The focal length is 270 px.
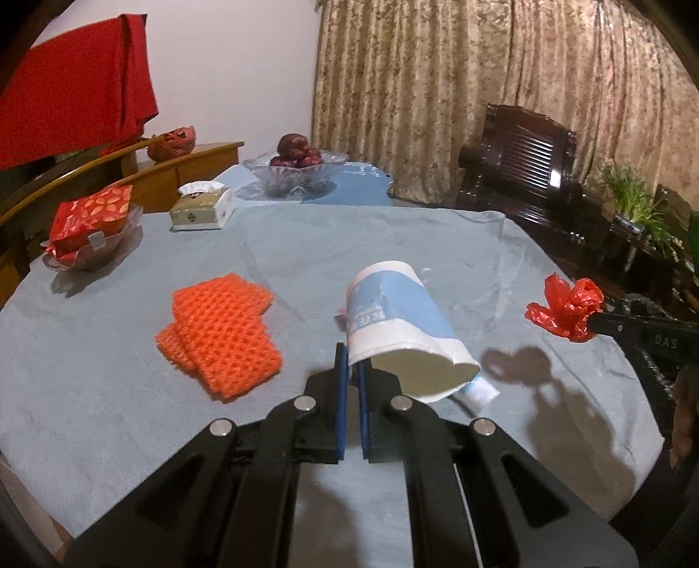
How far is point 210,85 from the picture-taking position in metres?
1.206

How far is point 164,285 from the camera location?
0.321 metres

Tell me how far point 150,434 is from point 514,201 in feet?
6.138

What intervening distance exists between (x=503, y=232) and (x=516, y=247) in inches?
2.04

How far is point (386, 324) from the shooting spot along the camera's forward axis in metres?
0.115

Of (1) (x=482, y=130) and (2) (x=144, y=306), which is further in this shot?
(1) (x=482, y=130)

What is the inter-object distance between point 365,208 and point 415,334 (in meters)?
0.439

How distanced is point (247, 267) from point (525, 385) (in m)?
0.379

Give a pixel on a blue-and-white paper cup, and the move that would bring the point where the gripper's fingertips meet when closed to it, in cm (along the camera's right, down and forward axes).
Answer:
(393, 323), offset (1.8, -1.9, -1.5)

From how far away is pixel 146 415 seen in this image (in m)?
0.169

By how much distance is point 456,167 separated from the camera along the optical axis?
1.952 m

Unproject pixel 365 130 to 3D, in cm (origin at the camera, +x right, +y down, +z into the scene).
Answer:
(11.3, -138.4, 209.2)

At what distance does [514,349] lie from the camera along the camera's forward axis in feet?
0.845

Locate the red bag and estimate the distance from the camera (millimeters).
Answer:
[565,313], 180 millimeters

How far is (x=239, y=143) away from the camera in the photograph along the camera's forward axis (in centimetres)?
121.9

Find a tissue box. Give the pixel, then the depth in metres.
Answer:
[201, 209], 0.440 metres

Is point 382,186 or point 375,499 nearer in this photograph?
point 375,499

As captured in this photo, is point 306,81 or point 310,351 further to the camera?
point 306,81

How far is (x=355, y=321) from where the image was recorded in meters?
0.123

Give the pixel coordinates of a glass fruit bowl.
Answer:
[297, 173]

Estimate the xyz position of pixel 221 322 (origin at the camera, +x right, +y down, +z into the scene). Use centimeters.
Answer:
(-11.2, 3.1, 21.1)

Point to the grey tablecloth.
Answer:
(109,414)
